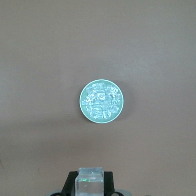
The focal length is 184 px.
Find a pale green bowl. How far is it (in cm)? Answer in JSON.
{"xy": [101, 101], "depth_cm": 57.7}
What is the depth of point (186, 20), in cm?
57.4
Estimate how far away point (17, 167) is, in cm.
65.2
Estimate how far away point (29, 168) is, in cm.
65.2
